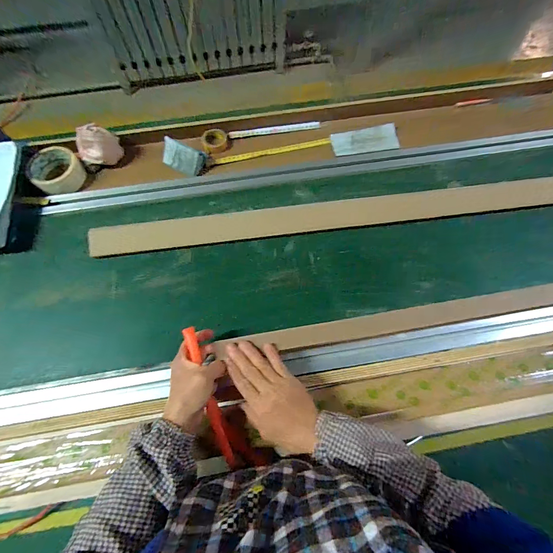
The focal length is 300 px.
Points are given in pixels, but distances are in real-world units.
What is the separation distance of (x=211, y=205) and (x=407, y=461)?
50.2cm

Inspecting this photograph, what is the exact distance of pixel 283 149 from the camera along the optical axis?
0.643 m

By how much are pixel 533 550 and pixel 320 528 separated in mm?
196

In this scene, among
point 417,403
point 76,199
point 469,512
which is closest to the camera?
point 469,512

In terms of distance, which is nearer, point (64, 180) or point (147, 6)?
point (64, 180)

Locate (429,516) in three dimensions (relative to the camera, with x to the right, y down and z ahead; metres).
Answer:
(0.149, 0.233, 0.292)

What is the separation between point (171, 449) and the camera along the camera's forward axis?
33.7cm

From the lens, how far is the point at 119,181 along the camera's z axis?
645 mm

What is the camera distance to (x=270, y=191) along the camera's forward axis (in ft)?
1.933

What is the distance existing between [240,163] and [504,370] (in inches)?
23.75

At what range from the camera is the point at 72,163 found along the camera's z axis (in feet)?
1.988

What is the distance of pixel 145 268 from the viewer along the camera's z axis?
0.551 metres

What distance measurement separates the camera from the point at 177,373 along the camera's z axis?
0.395 meters

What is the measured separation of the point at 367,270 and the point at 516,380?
0.280 meters

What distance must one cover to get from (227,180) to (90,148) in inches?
10.65

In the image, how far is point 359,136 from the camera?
659mm

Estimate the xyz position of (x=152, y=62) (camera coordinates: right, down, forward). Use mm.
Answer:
(-316, -548, 768)

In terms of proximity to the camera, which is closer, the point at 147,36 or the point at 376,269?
the point at 376,269

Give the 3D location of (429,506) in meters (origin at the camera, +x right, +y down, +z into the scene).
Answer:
(0.151, 0.227, 0.297)

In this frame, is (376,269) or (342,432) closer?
(342,432)

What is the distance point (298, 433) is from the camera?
1.200ft

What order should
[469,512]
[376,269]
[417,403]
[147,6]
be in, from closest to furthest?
[469,512] → [417,403] → [376,269] → [147,6]

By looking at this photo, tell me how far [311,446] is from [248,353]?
138 millimetres
